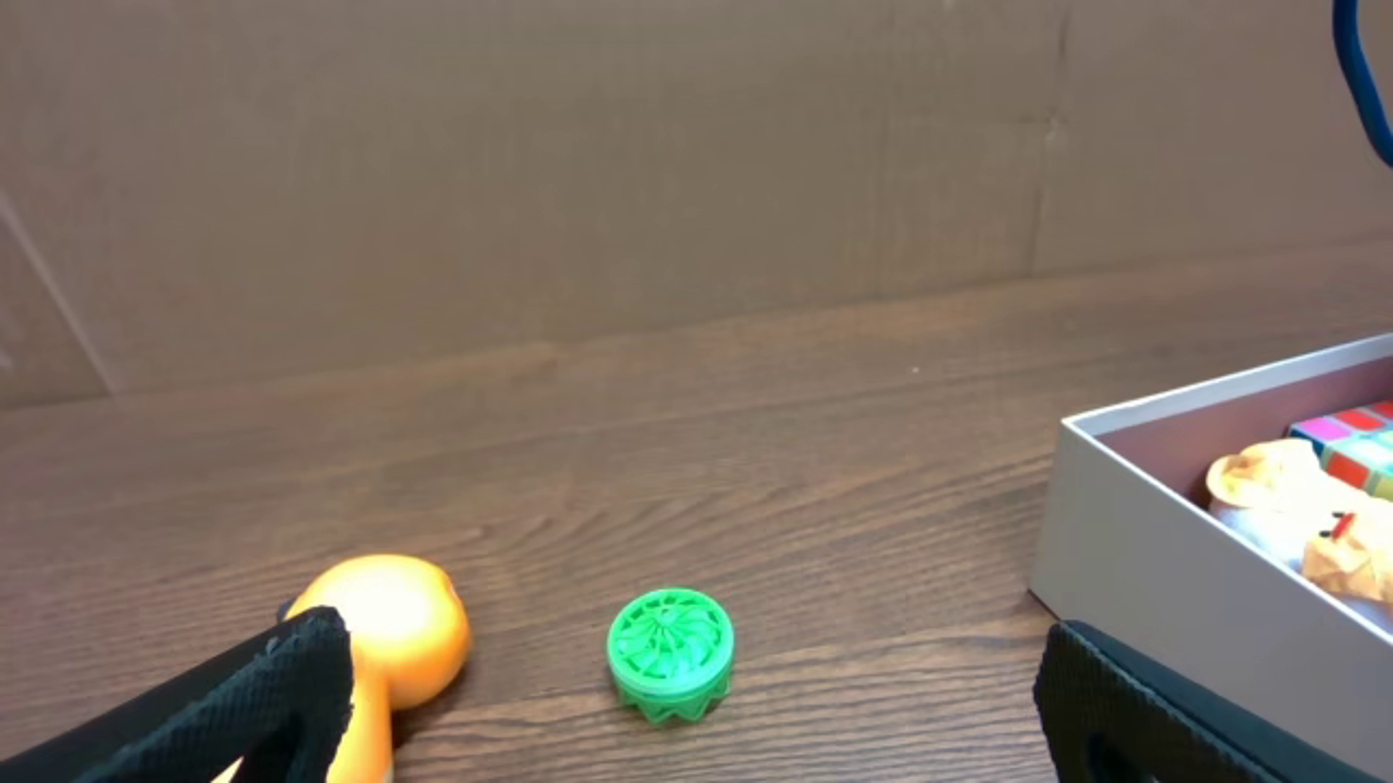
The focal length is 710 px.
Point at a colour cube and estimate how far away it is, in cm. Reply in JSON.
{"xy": [1352, 433], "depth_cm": 30.4}
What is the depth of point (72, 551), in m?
0.401
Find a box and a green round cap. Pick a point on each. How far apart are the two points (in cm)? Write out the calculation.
Box: pixel (1148, 573), depth ≈ 24.6 cm
Green round cap: pixel (669, 631), depth ≈ 28.5 cm
Difference across the image ≈ 17.3 cm
Depth difference = 28.5 - 24.6 = 3.9 cm
Straight-line distance = sqrt(difference across the image^2 + depth difference^2) = sqrt(17.3^2 + 3.9^2) = 17.7 cm
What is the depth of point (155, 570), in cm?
38.0
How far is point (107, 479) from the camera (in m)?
0.465
